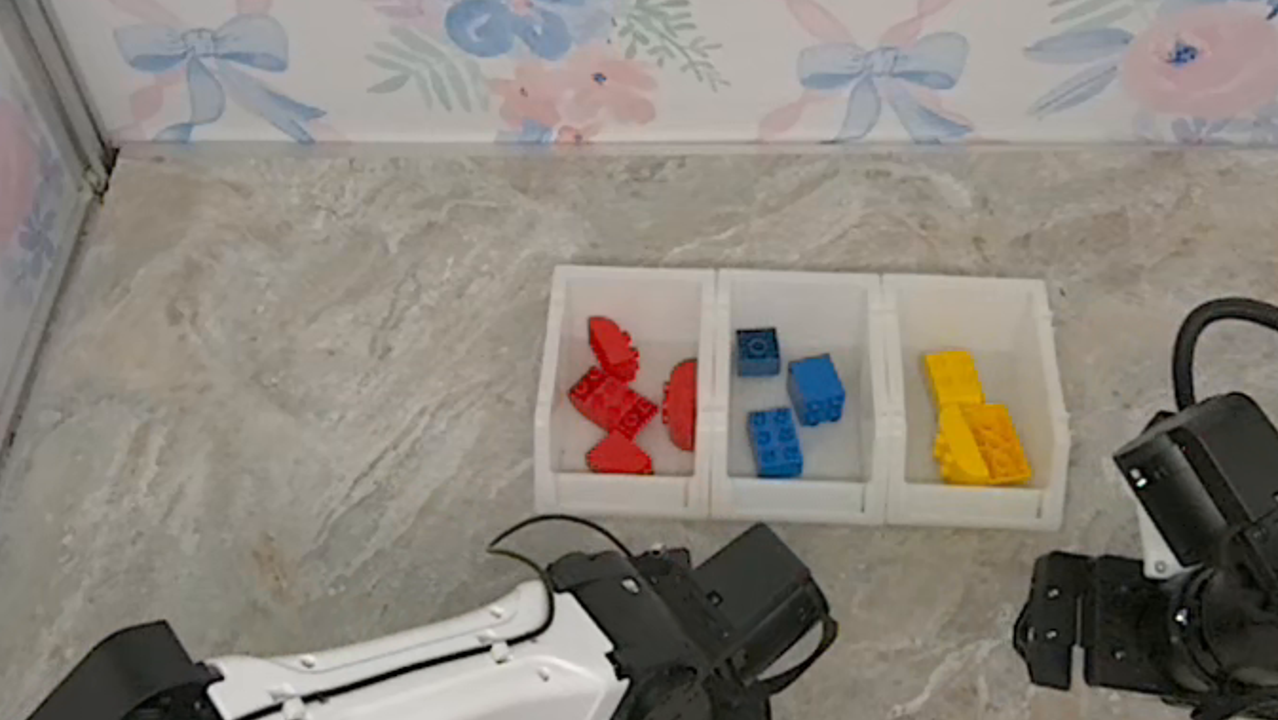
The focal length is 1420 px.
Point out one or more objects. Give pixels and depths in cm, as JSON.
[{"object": "blue lego brick", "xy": [779, 454], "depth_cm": 101.8}, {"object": "blue lego brick", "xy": [817, 382], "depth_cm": 105.2}, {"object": "yellow curved lego brick", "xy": [1007, 464], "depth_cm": 101.1}, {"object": "red curved lego brick", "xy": [616, 363], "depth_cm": 106.9}, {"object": "long red lego brick", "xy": [608, 392], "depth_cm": 105.1}, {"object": "small red lego brick", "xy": [621, 454], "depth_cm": 103.2}]
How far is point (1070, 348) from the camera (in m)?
1.115
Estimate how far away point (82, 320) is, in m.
1.124
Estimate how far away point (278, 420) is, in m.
1.060
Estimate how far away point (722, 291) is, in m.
1.040
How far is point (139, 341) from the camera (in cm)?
110.9
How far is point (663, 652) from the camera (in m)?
0.615
